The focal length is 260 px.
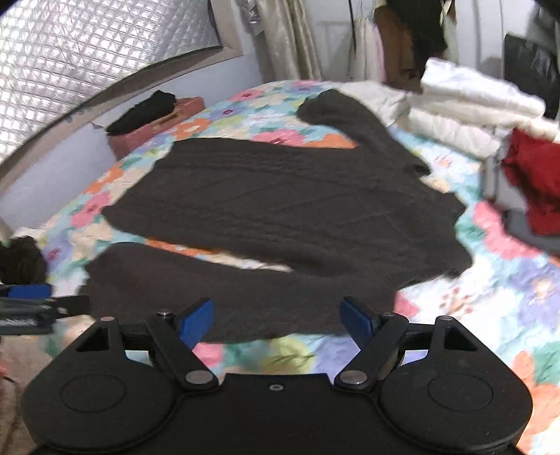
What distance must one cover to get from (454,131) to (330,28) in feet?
4.630

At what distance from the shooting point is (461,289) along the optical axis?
0.968 feet

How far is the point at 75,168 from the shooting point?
962 mm

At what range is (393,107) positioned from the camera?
2.158 feet

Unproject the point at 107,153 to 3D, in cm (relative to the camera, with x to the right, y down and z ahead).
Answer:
(-85.5, -45.1, 107.4)

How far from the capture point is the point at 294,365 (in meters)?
0.258

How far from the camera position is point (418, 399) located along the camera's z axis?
1.77 inches

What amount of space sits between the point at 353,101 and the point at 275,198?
437 mm

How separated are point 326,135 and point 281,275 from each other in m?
0.454

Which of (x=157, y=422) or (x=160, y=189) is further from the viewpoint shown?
(x=160, y=189)

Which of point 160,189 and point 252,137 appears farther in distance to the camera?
point 252,137

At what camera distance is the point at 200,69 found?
4.099 ft

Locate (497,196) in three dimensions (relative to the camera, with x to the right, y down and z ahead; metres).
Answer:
(0.407, -0.084, 0.352)

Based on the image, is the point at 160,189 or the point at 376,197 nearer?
the point at 376,197

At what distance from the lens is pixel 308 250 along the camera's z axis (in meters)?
0.357

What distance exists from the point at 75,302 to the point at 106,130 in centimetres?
116.6

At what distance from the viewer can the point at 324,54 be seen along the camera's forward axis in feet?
4.847
